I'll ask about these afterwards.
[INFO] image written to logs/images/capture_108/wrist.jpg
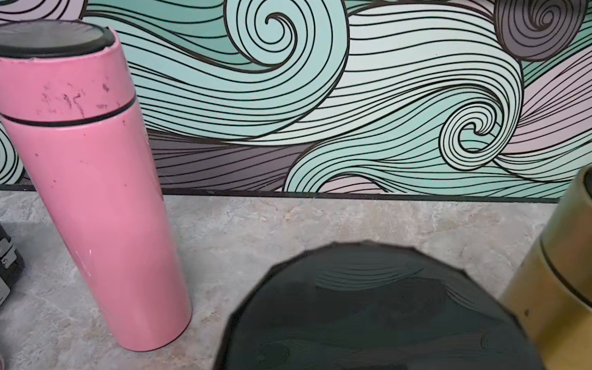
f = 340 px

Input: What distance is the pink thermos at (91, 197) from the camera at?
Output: About 214 mm.
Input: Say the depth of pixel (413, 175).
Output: About 518 mm.
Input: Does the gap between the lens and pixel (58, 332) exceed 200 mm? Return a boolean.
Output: True
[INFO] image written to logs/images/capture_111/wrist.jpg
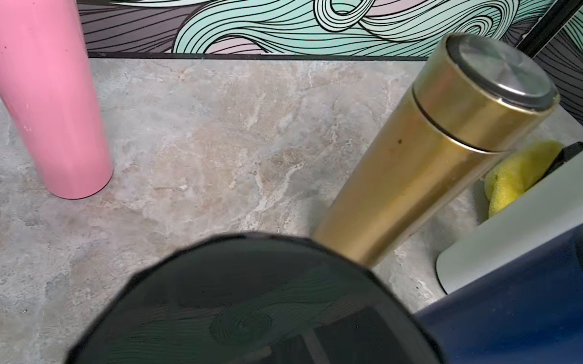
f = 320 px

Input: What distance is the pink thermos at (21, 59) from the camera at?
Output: About 176 mm.
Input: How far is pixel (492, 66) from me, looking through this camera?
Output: About 175 mm.
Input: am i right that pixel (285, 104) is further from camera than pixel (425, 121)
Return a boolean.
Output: True
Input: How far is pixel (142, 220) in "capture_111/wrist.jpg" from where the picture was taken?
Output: About 305 mm.
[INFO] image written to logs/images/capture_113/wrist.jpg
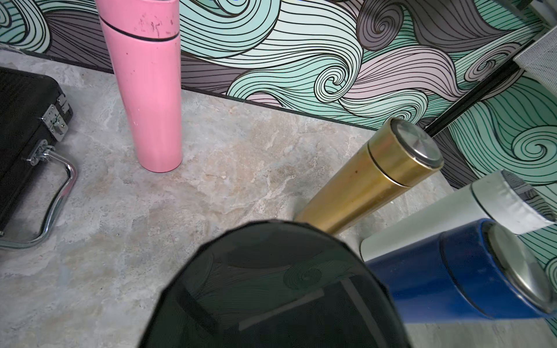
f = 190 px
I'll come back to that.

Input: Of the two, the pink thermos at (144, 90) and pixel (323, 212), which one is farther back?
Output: Pixel (323, 212).
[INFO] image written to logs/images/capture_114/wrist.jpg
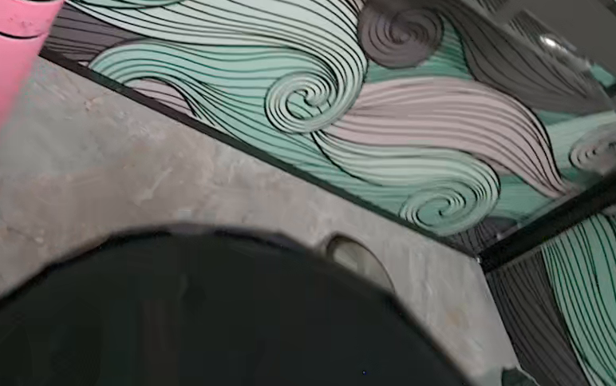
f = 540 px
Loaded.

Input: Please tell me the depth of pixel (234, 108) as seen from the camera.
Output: About 722 mm.
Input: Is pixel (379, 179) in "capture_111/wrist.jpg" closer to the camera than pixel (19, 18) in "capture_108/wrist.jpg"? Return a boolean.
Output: True
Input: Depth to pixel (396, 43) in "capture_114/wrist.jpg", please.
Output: About 690 mm.
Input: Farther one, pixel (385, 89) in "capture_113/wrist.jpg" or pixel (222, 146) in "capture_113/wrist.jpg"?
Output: Pixel (385, 89) in "capture_113/wrist.jpg".
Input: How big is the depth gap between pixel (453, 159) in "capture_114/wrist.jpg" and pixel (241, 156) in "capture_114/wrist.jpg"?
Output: About 157 mm.
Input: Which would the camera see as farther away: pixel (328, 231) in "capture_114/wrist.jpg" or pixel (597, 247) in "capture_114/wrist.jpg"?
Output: Pixel (597, 247) in "capture_114/wrist.jpg".
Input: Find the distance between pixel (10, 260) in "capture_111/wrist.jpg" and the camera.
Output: About 252 mm.
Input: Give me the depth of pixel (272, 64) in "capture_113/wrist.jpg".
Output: About 473 mm.
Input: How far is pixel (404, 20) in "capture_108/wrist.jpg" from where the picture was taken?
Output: About 416 mm.
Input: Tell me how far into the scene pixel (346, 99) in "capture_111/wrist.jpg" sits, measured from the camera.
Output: About 506 mm.
